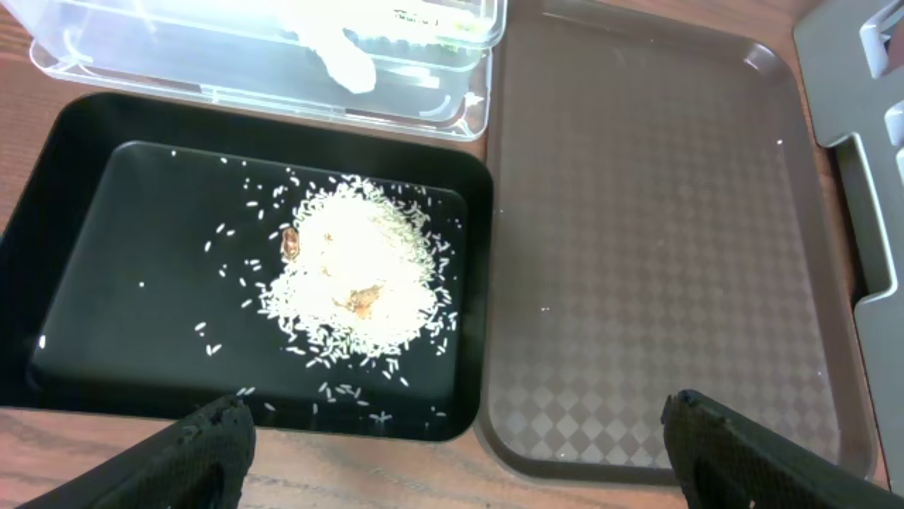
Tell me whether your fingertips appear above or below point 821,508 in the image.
above
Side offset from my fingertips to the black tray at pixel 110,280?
21.5 centimetres left
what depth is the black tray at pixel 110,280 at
28.3 centimetres
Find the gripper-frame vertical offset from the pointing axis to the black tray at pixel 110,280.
6.6 centimetres down
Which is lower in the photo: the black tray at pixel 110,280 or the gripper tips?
the gripper tips
